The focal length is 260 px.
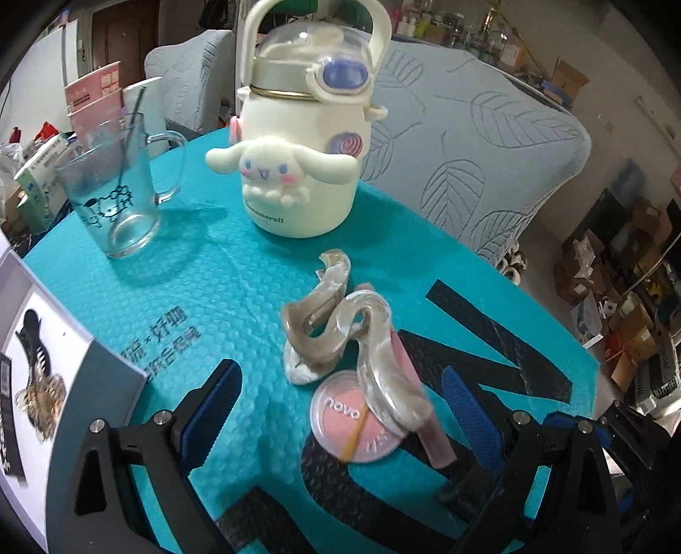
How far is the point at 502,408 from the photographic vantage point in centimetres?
7.1

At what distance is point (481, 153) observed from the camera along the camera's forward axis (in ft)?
0.868

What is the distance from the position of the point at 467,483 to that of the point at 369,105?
250 millimetres

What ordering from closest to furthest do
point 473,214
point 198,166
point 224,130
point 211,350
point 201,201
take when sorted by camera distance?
point 211,350, point 201,201, point 198,166, point 473,214, point 224,130

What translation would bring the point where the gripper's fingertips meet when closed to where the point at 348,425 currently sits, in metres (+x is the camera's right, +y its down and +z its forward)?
(0.005, 0.038, -0.006)

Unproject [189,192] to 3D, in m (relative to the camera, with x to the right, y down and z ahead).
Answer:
(-0.160, -0.102, 0.233)

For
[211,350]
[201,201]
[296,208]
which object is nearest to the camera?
[211,350]

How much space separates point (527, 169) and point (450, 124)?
11.8 centimetres

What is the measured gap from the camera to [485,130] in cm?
25.1

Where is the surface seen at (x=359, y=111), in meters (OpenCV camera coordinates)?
(0.012, -0.106, 0.130)

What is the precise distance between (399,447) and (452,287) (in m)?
0.136

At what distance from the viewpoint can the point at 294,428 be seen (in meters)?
0.130

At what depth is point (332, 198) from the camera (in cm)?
17.5

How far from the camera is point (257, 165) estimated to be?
0.133 meters

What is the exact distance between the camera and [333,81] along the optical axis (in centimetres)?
10.4

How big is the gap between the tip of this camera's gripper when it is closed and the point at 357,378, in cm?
1.9

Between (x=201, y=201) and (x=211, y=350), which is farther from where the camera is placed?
(x=201, y=201)

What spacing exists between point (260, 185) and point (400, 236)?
0.138 meters

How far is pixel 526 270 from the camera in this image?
1373 millimetres

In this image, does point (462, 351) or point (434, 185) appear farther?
point (434, 185)

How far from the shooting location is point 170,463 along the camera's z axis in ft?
0.155

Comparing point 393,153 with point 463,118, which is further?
point 393,153

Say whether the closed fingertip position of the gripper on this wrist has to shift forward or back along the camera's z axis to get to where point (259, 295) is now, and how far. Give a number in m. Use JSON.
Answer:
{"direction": "forward", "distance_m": 0.046}

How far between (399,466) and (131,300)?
0.219 meters

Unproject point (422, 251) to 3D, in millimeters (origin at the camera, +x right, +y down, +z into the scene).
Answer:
(75, -33, 226)

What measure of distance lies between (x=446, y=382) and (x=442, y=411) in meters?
0.058

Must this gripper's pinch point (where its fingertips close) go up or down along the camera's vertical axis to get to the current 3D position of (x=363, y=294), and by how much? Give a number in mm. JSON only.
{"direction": "up", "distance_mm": 32}
